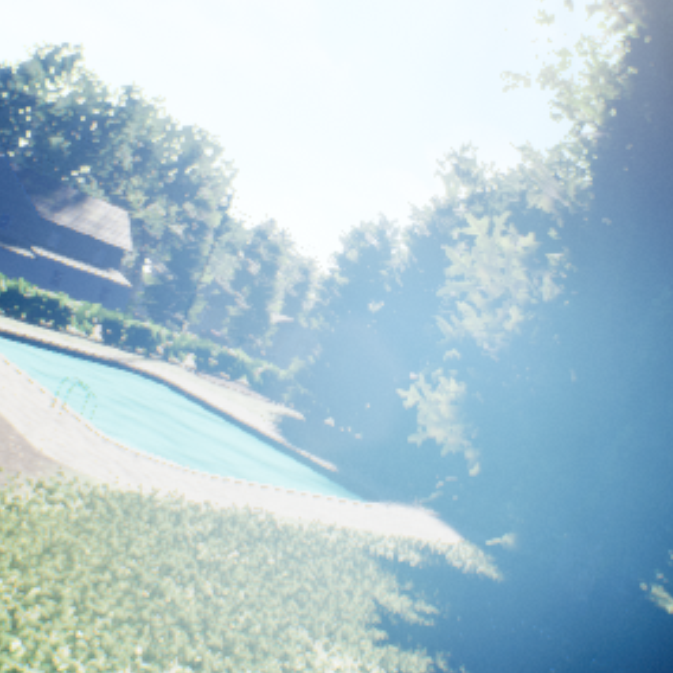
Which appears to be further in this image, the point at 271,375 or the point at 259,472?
the point at 271,375

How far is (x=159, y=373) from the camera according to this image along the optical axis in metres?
40.4

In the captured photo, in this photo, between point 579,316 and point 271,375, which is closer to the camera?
point 579,316

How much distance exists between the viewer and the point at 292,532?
56.4 ft

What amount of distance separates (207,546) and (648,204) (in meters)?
12.2

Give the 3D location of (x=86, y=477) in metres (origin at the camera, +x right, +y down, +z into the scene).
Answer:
(-4.94, 2.71, 16.04)

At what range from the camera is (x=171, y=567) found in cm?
1245

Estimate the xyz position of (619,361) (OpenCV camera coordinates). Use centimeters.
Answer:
(694, 55, 1828)

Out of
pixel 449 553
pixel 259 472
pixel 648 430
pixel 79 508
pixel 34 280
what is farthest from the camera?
pixel 34 280

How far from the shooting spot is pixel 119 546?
41.5 feet

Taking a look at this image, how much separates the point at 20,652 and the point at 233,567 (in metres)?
5.09

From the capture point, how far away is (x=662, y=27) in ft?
59.5

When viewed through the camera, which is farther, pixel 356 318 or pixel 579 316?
pixel 356 318

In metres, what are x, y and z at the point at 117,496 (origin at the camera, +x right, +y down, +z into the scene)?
(-4.14, 2.96, 15.36)

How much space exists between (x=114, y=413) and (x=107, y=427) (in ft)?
5.29

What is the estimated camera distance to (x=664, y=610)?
76.0 feet

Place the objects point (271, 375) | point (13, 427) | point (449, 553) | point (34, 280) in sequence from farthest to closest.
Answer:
1. point (34, 280)
2. point (271, 375)
3. point (449, 553)
4. point (13, 427)

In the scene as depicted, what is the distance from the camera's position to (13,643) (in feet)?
28.3

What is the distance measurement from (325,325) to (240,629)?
33138 millimetres

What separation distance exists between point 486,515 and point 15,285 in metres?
28.5

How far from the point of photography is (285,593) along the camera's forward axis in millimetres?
13041

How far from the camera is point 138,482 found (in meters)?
17.0

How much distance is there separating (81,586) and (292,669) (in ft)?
9.50
